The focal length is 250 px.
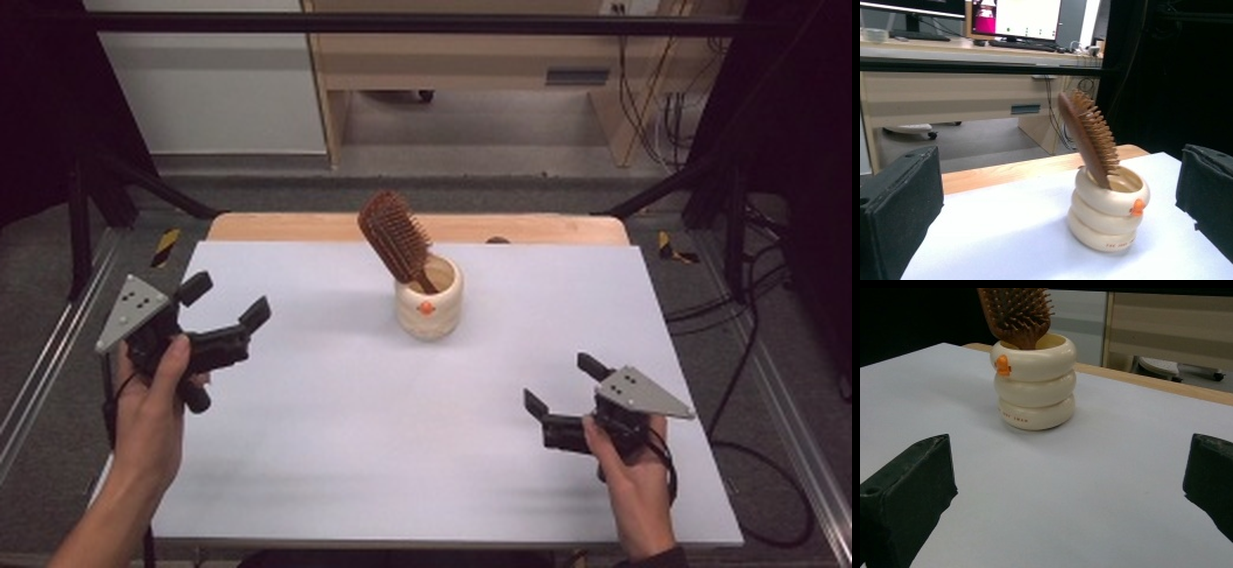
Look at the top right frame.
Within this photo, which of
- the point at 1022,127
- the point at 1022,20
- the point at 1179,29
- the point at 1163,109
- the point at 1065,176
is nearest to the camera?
the point at 1065,176

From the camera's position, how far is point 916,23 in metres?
1.551

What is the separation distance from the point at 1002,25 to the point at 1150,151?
50.45 inches

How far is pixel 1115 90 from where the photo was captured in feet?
5.027

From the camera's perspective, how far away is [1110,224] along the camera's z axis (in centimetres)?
33.5

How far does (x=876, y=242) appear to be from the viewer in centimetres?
5.6

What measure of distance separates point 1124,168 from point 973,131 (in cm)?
189.4

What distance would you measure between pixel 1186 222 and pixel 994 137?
178.5 cm

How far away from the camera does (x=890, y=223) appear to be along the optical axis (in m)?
0.061

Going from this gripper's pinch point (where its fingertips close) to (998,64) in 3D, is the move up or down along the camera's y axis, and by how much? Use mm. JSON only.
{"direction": "up", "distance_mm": 341}

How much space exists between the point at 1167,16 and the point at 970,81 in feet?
3.621

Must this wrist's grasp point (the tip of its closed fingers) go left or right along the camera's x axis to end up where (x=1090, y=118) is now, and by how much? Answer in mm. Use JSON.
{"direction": "right", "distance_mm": 46}

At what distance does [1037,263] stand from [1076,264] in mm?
51

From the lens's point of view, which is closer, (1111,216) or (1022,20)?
(1111,216)

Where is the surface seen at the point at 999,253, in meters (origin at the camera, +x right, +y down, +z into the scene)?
(-0.063, 0.150, 0.329)

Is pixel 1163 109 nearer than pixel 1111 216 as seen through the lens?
No

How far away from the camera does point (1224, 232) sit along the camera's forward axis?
3.06 inches

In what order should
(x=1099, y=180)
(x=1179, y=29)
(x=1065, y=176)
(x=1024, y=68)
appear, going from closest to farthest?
(x=1099, y=180), (x=1065, y=176), (x=1024, y=68), (x=1179, y=29)

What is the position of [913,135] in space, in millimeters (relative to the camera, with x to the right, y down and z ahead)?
(-1027, -31, 1884)

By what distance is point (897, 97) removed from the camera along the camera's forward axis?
125.1cm

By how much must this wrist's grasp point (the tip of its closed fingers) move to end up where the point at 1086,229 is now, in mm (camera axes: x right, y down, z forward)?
(52, 117, 241)

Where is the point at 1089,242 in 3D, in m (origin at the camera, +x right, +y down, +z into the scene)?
(0.059, 0.142, 0.355)

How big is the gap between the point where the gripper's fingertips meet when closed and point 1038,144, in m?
1.974

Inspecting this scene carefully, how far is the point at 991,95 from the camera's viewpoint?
1503 millimetres

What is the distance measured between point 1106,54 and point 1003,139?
1.045 m

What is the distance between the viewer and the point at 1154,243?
0.392 m

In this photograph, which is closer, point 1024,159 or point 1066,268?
point 1066,268
